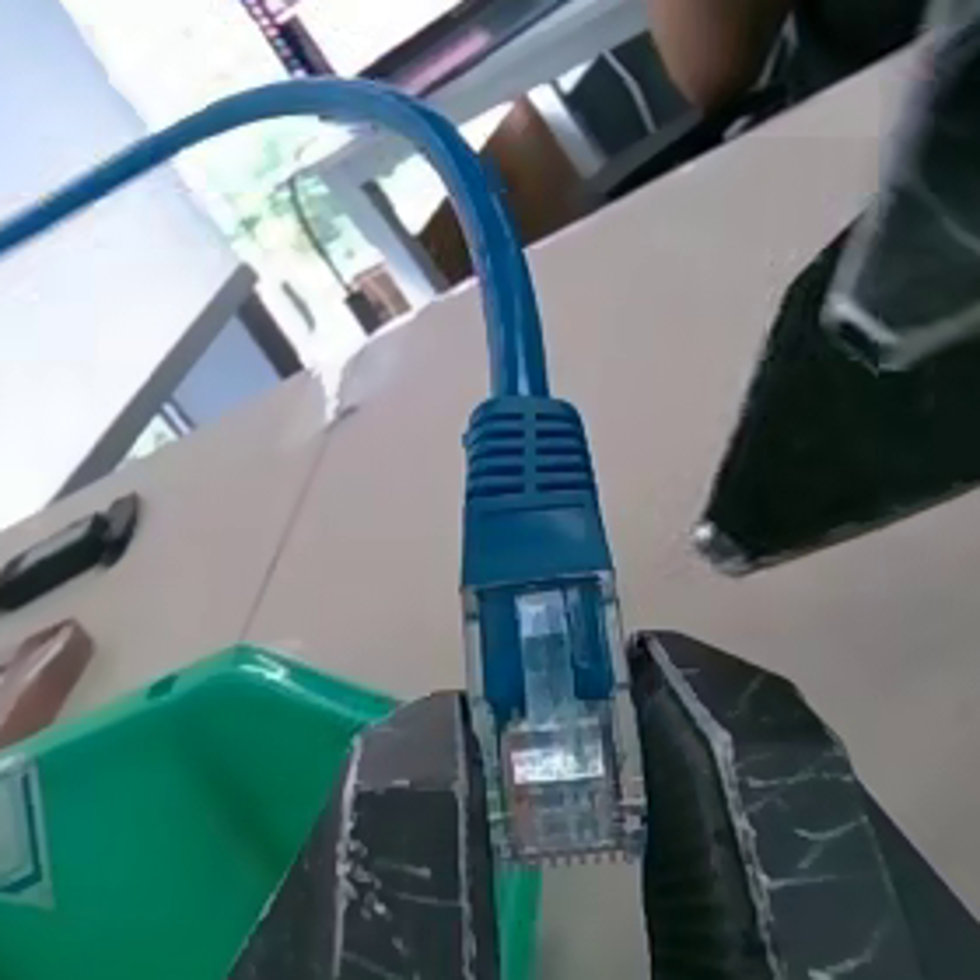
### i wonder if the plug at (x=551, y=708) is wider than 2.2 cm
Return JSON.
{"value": false}

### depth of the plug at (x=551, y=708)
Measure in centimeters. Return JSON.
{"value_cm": 9}

